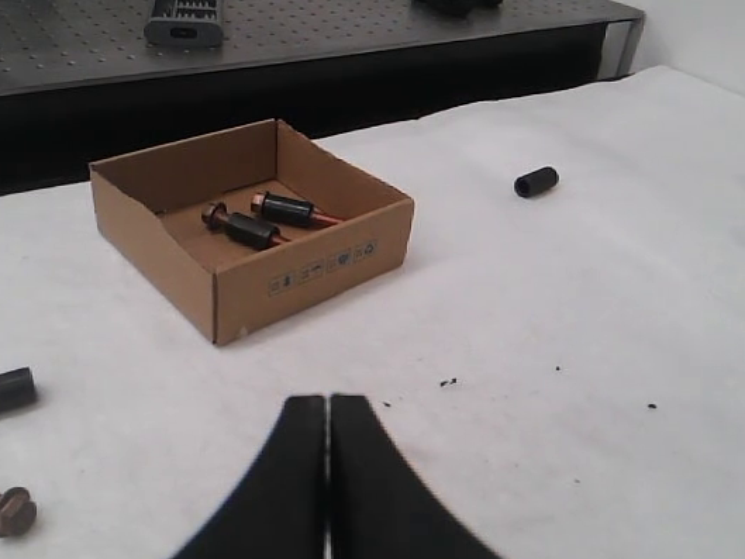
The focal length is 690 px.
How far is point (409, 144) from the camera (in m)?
0.618
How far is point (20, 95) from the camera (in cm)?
51.4
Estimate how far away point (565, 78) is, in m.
0.823
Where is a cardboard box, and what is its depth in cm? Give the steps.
Location: (306, 266)
Endpoints: (128, 261), (402, 193)
Apparent size = √((402 - 128)² + (261 - 193)²) = 282 px
Actual size ≈ 17.8 cm
Depth = focal length × actual size / apparent size = 690 × 17.8 / 282 = 43.6 cm
